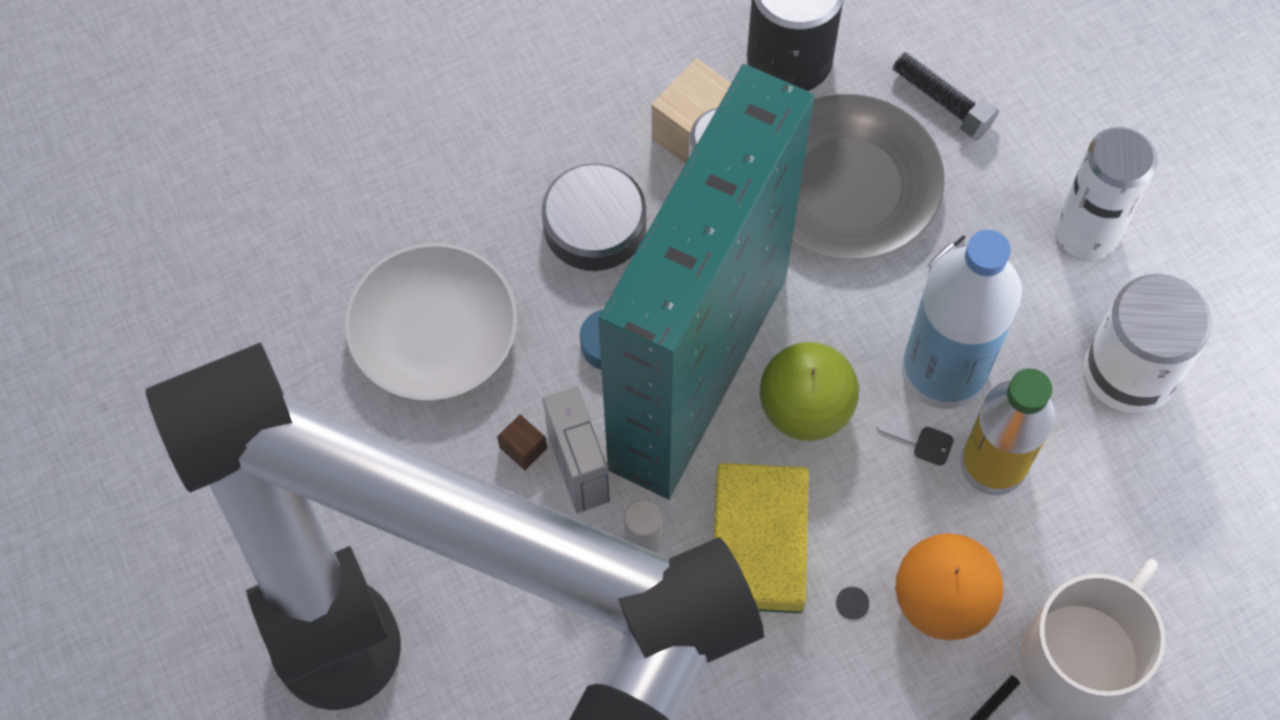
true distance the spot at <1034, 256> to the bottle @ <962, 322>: 0.2 metres
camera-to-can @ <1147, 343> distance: 1.4 metres
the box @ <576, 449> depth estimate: 1.4 metres
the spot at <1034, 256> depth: 1.6 metres
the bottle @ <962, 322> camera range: 1.4 metres
